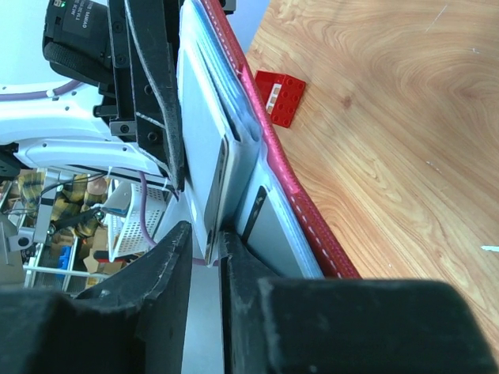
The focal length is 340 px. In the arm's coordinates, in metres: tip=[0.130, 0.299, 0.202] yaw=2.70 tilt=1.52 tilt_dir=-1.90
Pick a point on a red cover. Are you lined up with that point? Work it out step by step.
Red cover: pixel (334, 261)
Where the gripper would land if it went straight down: (206, 229)
Gap right in the image ≈ 0.065 m
Gap up in the image ≈ -0.035 m
Image right, in the arm's axes = (cos(yaw), sin(yaw)) = (cos(2.70), sin(2.70)) = (-0.904, 0.427)
Image up, in the arm's axes = (-sin(yaw), cos(yaw)) = (-0.427, -0.904)
Move = gap right × image right + gap up × image up = 0.065 × (-0.904, 0.427) + (-0.035) × (-0.427, -0.904) = (-0.044, 0.059) m
Goal = tip + move = (0.130, 0.299) + (-0.044, 0.059) = (0.086, 0.358) m
Distance to move = √((-0.044)² + 0.059²) = 0.074 m
Lined up (within 0.02 m)? 0.074 ≥ 0.02, so no
